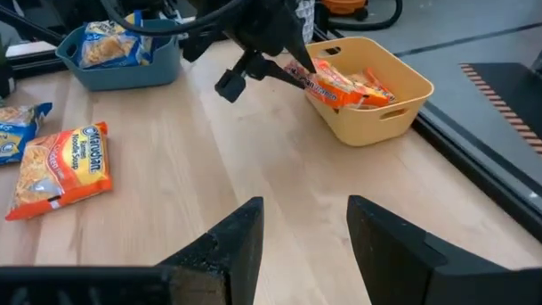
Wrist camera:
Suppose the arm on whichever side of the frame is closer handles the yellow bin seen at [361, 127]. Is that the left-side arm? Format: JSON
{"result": "no"}

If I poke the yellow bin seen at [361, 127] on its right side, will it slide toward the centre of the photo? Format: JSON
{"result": "yes"}

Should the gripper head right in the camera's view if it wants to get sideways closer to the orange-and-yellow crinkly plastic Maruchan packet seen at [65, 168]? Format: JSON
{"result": "no"}

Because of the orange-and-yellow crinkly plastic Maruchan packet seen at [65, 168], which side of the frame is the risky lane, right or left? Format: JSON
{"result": "left"}

